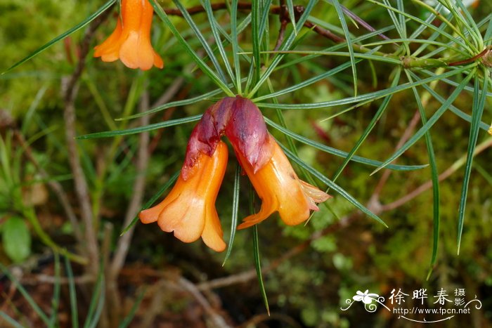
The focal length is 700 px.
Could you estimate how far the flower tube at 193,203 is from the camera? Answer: 15.9 cm.
